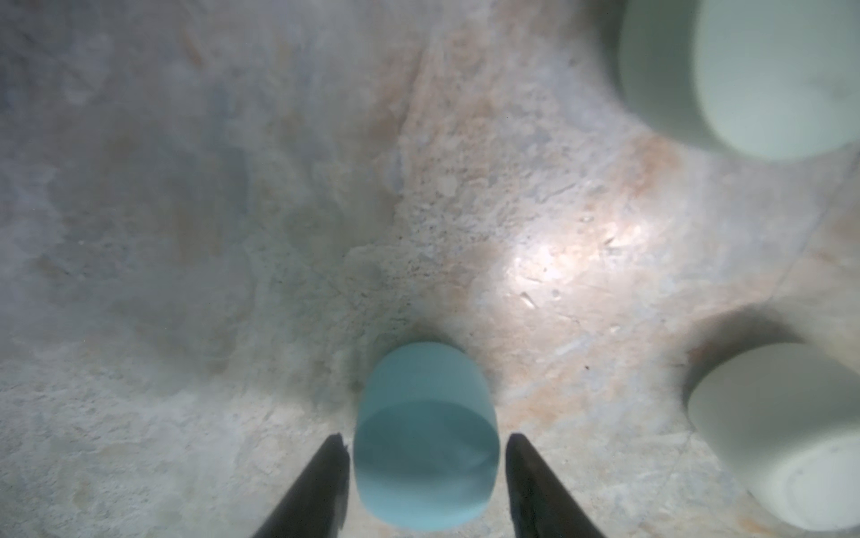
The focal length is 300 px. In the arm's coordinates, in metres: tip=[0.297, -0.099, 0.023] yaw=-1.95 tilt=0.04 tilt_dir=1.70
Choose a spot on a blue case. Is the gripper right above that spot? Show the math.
Blue case: pixel (423, 437)
Where the gripper would land: (424, 445)
Offset right in the image ≈ 0.001 m
Offset up in the image ≈ 0.020 m
Image right, in the arm's axes = (cos(yaw), sin(yaw)) = (cos(-1.95), sin(-1.95)) = (-0.370, -0.929)
Image up, in the arm's axes = (-sin(yaw), cos(yaw)) = (0.929, -0.370)
Move = offset right × image right + offset up × image up = 0.001 × (-0.370, -0.929) + 0.020 × (0.929, -0.370) = (0.018, -0.008) m
Target = tip + move = (0.297, -0.099) + (0.018, -0.008) = (0.315, -0.107) m
Distance to move = √(0.018² + (-0.008)²) = 0.01970 m
Lined up (within 0.02 m)? 0.01970 < 0.02, so yes
